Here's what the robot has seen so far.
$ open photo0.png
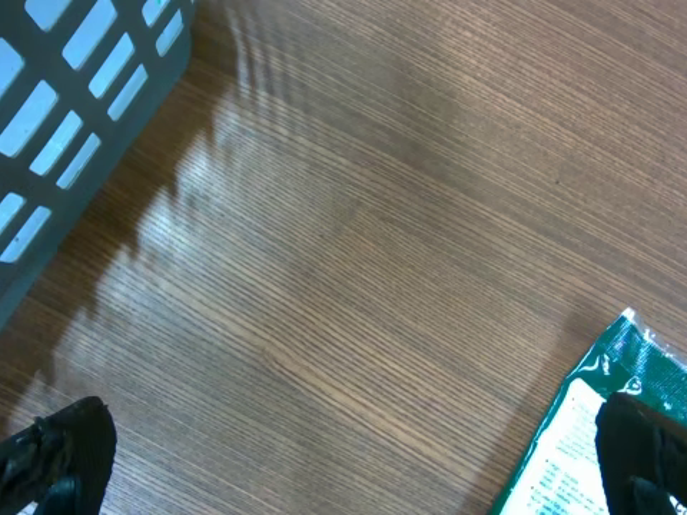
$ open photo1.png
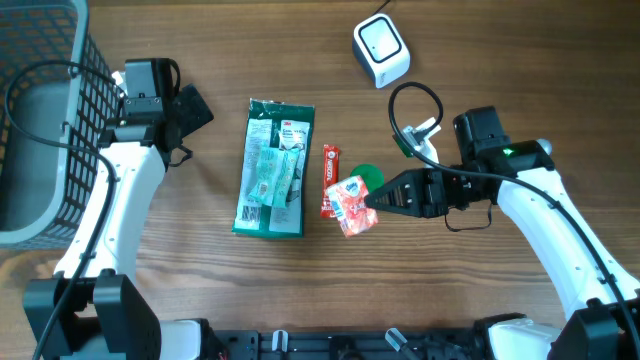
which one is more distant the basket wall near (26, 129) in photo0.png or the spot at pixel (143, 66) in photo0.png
The spot at pixel (143, 66) in photo0.png.
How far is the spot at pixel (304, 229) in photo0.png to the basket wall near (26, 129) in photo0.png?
Roughly 132 millimeters.
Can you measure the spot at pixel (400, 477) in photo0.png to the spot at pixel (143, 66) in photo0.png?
Roughly 230 millimeters.
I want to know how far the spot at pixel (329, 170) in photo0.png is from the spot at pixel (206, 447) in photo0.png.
Roughly 157 millimeters.
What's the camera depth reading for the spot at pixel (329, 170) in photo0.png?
Roughly 261 millimeters.
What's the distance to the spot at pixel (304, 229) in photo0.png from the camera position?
Roughly 254 millimeters.
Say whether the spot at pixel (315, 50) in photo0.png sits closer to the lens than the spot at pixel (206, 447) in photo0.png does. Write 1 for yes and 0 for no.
0
